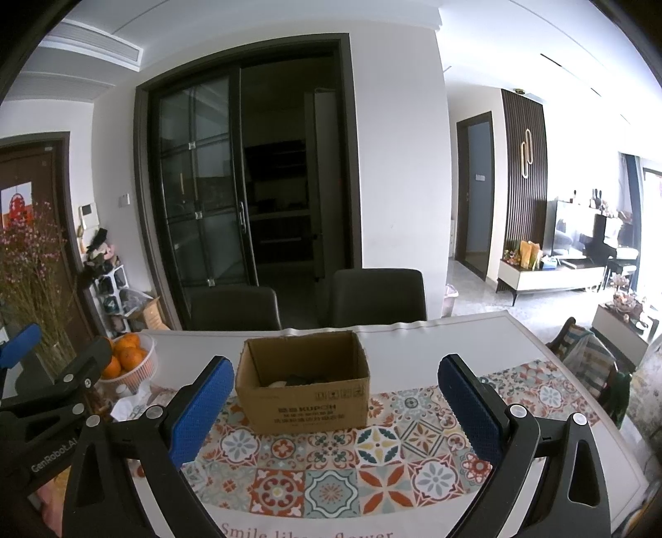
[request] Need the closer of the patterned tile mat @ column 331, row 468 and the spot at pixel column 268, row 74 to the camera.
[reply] patterned tile mat @ column 331, row 468
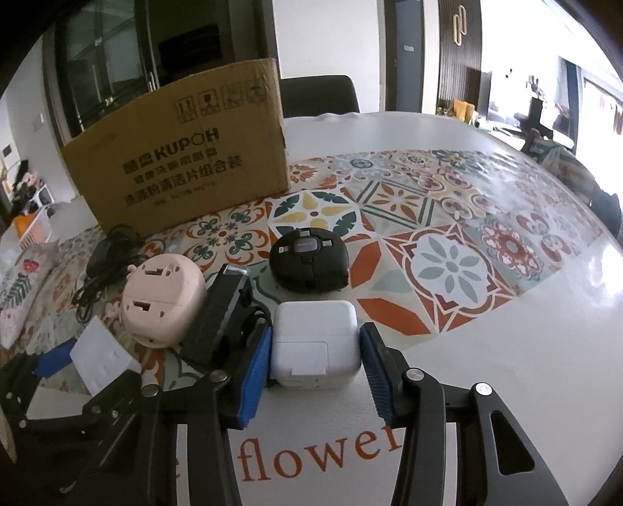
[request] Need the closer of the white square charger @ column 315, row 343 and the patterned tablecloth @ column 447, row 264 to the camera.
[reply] white square charger
